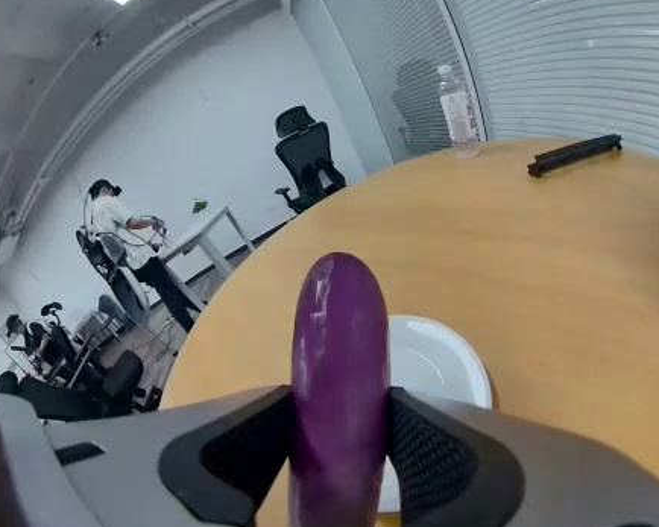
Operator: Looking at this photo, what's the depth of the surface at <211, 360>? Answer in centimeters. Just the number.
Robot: 30.7
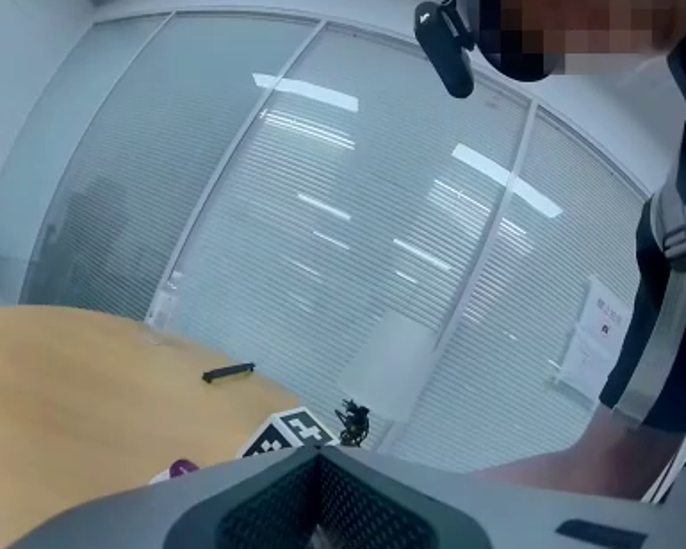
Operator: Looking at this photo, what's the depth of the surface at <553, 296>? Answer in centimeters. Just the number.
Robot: 99.2
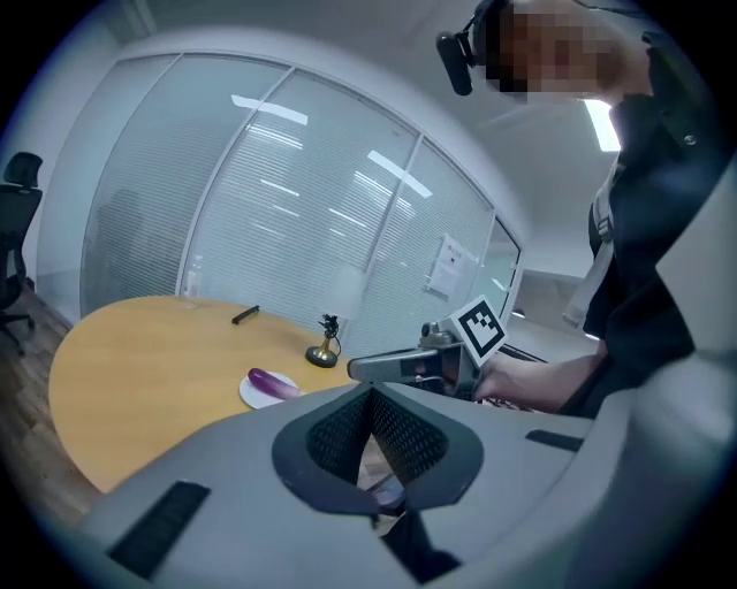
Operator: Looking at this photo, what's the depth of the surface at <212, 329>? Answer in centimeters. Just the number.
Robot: 51.9
